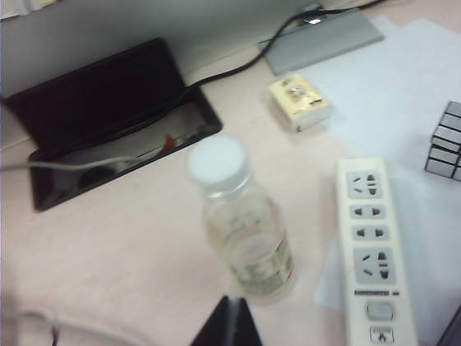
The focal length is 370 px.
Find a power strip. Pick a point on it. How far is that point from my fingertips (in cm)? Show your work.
Where the fingertips would meet: pixel (233, 304), depth: about 9.5 cm
Power strip: pixel (371, 246), depth: about 35.0 cm
Forward = object depth - fingertip depth = 35.0 - 9.5 = 25.5 cm
Right of the fingertips: about 10.5 cm
Down from the fingertips: about 4.8 cm
Total distance = sqrt(forward^2 + right^2 + down^2) = sqrt(25.5^2 + 10.5^2 + 4.8^2) = 28.0 cm
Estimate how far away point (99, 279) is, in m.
0.407
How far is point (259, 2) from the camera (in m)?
0.580
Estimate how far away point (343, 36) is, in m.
0.600
